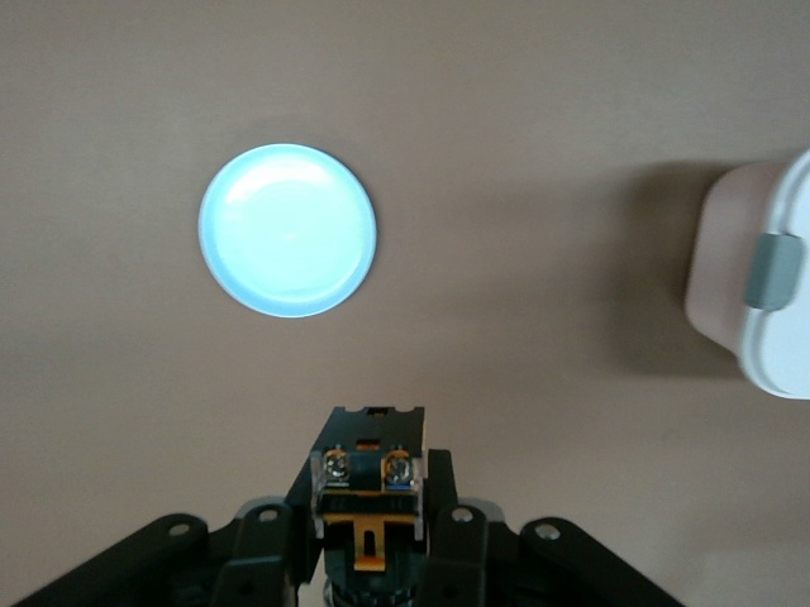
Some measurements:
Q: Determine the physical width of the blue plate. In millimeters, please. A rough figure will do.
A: About 189 millimeters, judging by the image.
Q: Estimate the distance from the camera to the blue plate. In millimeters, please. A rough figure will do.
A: The camera is 538 millimeters from the blue plate.
